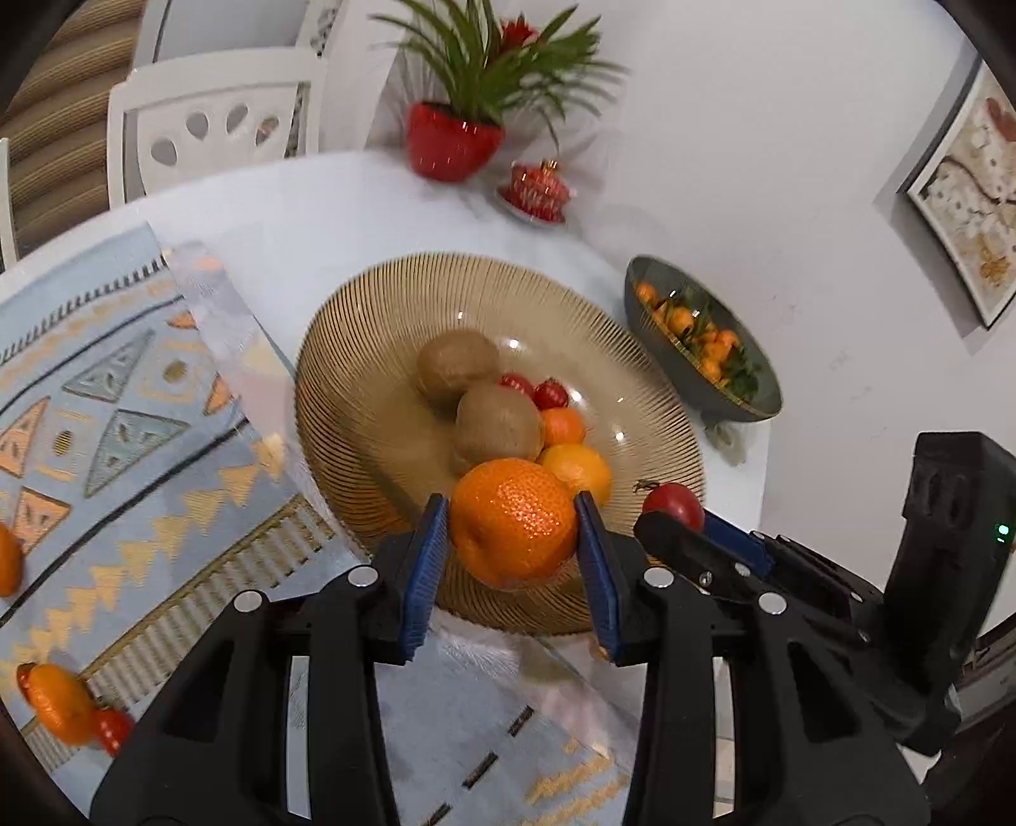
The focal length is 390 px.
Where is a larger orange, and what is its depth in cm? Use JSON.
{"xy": [513, 523], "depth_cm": 10.0}
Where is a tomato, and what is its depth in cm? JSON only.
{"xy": [672, 497], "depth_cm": 15.0}
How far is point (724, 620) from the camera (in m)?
0.062
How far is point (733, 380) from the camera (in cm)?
44.4
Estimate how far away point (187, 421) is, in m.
0.177
